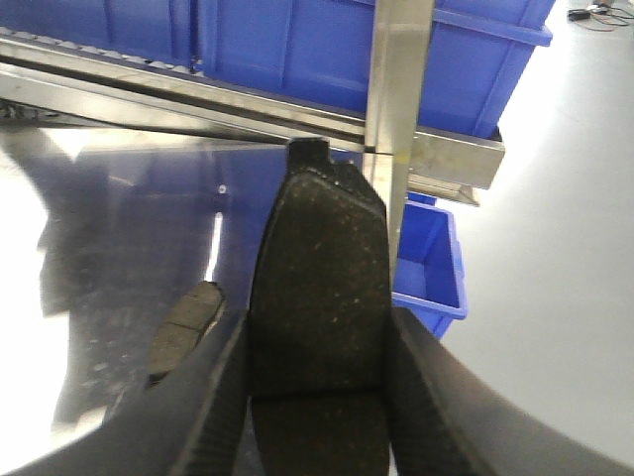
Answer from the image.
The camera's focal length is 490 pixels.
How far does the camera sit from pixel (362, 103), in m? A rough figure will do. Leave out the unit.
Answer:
0.72
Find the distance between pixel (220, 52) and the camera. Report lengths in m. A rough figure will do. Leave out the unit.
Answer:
0.70
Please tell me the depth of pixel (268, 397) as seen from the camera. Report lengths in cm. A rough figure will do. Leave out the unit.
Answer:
12
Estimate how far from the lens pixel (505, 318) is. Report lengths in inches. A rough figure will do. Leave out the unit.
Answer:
59
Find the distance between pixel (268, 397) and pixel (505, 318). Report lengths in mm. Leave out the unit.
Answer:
1532
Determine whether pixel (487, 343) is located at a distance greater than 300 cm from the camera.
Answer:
no
